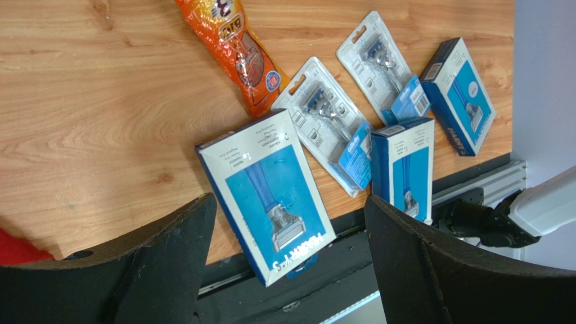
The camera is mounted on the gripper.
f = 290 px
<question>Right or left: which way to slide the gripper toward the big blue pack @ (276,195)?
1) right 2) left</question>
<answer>2</answer>
